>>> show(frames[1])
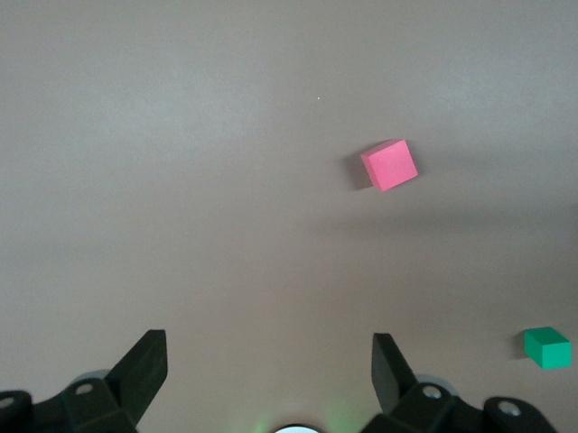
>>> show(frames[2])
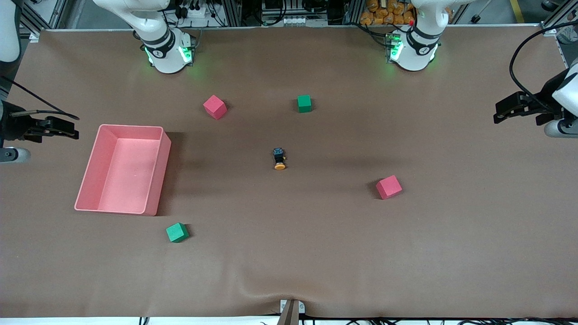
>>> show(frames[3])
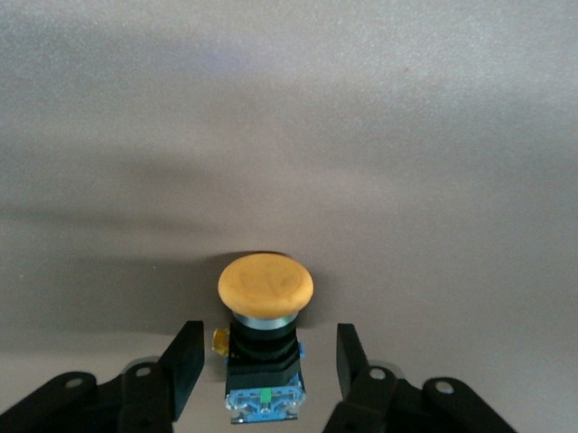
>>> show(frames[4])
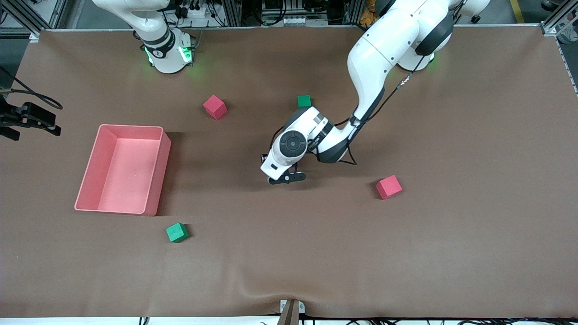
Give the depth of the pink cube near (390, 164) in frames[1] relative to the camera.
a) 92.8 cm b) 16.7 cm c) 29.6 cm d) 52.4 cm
d) 52.4 cm
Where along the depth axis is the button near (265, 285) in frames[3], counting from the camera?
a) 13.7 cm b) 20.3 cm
a) 13.7 cm
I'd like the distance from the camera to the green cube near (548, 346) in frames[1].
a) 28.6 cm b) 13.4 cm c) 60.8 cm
c) 60.8 cm
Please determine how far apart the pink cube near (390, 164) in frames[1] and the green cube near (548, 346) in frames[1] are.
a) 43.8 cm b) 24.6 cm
a) 43.8 cm
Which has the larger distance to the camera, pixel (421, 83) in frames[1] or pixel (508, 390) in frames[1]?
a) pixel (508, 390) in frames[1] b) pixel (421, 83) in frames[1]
a) pixel (508, 390) in frames[1]
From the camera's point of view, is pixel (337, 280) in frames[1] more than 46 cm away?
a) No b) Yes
b) Yes
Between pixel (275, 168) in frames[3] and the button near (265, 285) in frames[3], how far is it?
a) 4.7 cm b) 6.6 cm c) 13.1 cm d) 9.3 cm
a) 4.7 cm
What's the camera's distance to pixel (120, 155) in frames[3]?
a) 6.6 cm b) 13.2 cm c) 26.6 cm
b) 13.2 cm
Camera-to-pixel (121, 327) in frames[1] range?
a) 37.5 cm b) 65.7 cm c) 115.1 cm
b) 65.7 cm
